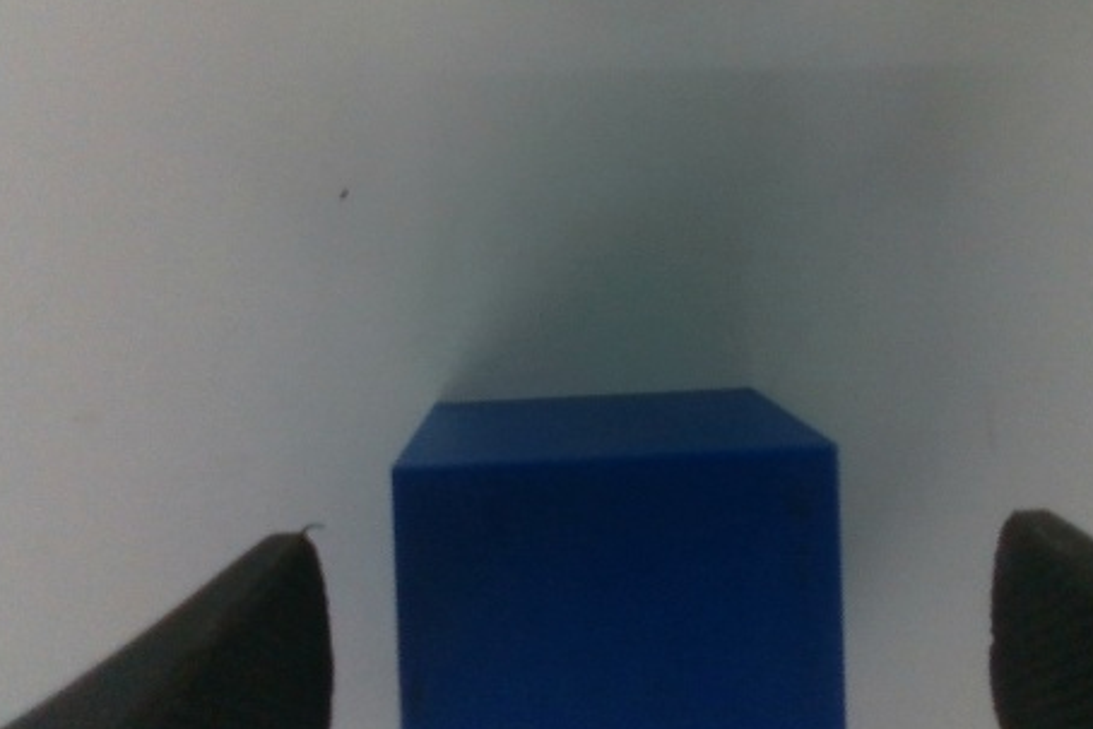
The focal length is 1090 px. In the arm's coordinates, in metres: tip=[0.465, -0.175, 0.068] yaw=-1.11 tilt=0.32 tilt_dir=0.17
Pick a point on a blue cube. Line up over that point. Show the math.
Blue cube: pixel (617, 518)
Spot straight below the gripper: (665, 574)
Gap right in the picture ~ -0.004 m
Gap up in the picture ~ 0.007 m
Picture right, in the arm's axes = (cos(yaw), sin(yaw)) = (cos(-1.11), sin(-1.11)) = (0.445, -0.896)
Picture up, in the arm's axes = (-sin(yaw), cos(yaw)) = (0.896, 0.445)
Move = gap right * picture right + gap up * picture up = -0.004 * (0.445, -0.896) + 0.007 * (0.896, 0.445) = (0.004, 0.007) m
New position = tip + move = (0.465, -0.175) + (0.004, 0.007) = (0.469, -0.168) m
Distance to move = sqrt(0.004**2 + 0.007**2) = 0.008 m
Lined up to begin with (within 0.02 m)? 0.008 < 0.02, so yes
